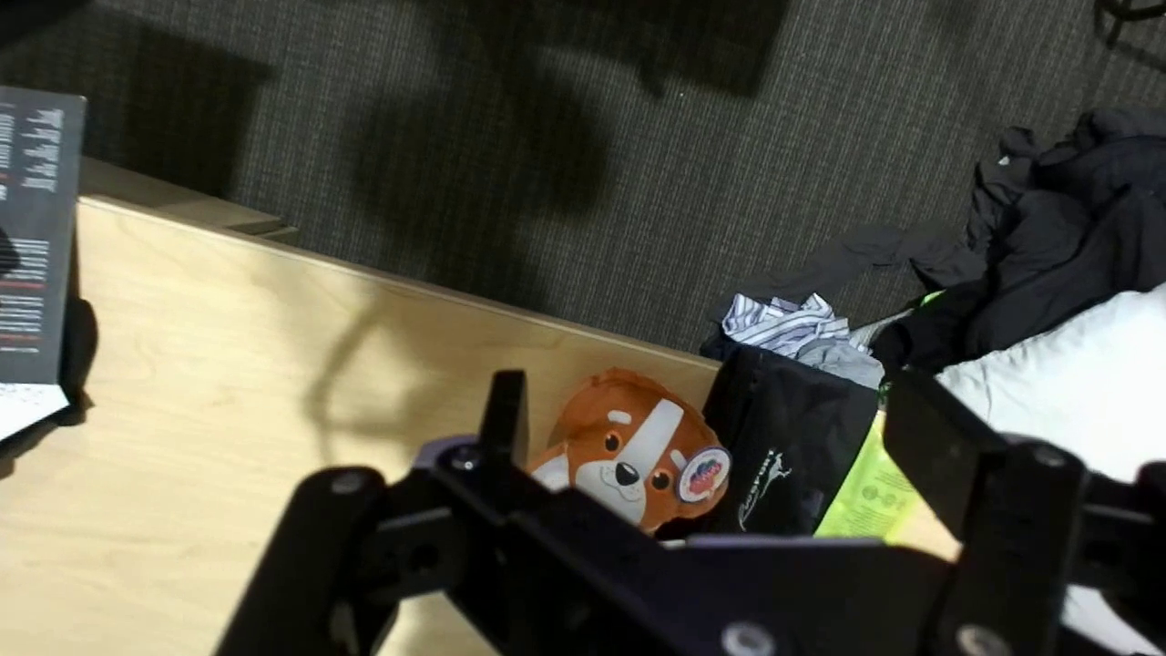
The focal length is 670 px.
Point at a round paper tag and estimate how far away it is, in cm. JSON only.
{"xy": [706, 470], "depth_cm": 36.1}
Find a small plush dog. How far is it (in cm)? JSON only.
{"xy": [638, 452], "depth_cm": 36.1}
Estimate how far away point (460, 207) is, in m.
1.151
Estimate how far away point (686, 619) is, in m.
0.072
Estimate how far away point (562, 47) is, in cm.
110.7
